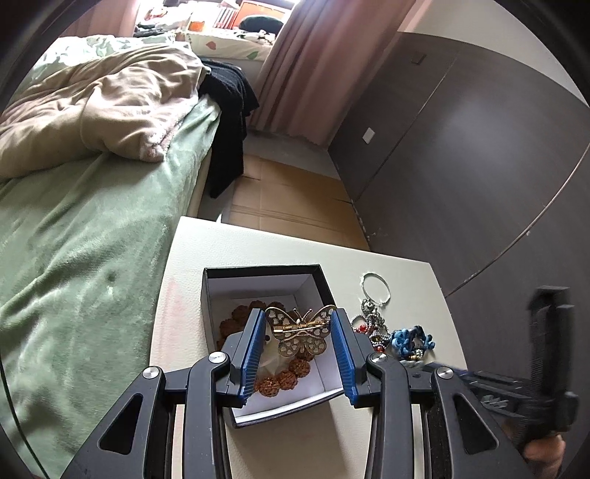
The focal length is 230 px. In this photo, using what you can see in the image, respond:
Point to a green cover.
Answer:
(74,240)

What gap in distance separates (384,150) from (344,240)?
1.780ft

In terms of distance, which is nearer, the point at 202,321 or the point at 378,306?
the point at 202,321

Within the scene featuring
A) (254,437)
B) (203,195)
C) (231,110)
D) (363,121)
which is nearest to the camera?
(254,437)

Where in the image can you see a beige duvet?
(103,107)

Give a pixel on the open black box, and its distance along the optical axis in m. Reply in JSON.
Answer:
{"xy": [259, 273], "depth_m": 0.187}

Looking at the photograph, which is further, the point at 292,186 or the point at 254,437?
the point at 292,186

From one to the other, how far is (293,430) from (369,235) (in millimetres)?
1071

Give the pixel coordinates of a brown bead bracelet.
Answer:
(290, 373)

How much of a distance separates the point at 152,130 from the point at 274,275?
30.6cm

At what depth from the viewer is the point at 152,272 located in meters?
0.204

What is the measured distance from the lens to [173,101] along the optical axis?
39.3 centimetres

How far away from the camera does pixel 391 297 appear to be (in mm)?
308

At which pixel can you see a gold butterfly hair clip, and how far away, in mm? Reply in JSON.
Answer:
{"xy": [299, 331], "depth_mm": 128}

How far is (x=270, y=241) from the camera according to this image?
0.282 m

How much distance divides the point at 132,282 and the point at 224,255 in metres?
0.106

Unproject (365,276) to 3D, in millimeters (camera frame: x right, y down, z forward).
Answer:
(98, 29, 313)

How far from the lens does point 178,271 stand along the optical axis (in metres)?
0.207

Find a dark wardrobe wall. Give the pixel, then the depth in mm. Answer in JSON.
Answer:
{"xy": [461, 166], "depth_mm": 630}

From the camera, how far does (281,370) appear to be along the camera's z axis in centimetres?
18.2

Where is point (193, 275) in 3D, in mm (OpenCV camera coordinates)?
(-105, 20, 212)

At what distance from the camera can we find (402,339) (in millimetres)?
250

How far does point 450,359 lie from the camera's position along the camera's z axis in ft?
0.901
